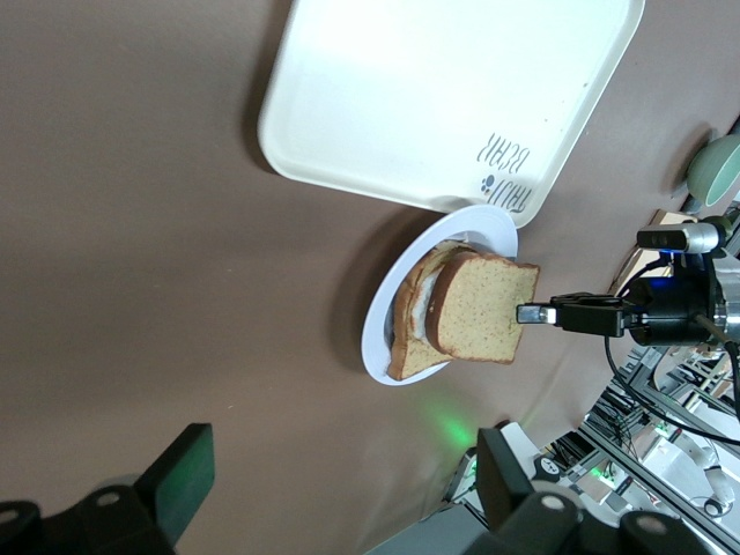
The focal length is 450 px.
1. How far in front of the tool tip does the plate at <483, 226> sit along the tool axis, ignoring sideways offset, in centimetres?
29.5
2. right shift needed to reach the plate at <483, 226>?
yes
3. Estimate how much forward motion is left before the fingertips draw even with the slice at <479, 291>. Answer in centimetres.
30.0
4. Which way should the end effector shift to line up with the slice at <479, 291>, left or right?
right
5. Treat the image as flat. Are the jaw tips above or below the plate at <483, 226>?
below
